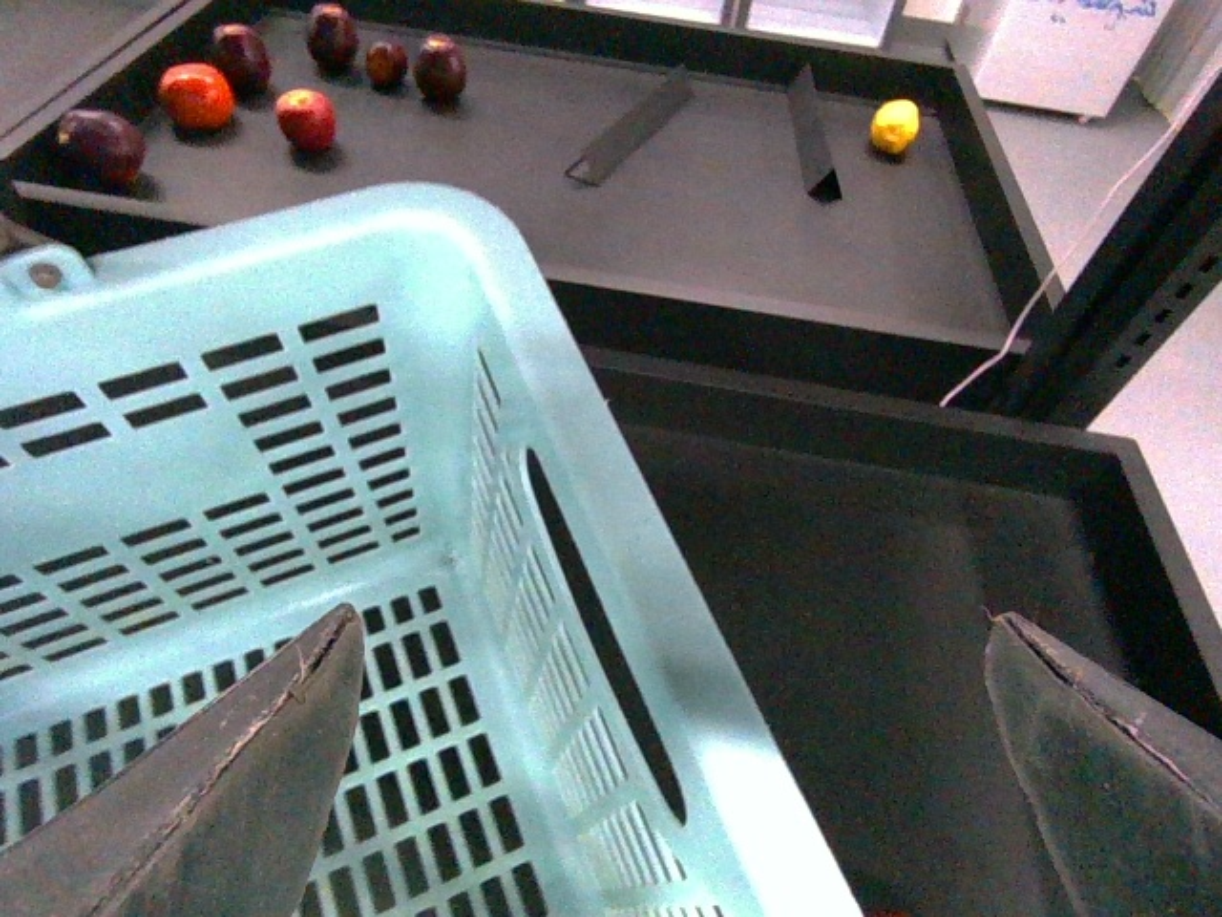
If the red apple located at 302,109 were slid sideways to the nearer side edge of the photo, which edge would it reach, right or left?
Left

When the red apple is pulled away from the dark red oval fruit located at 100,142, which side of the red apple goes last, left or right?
Left

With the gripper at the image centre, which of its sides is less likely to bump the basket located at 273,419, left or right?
Right

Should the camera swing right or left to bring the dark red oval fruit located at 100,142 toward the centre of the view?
Left

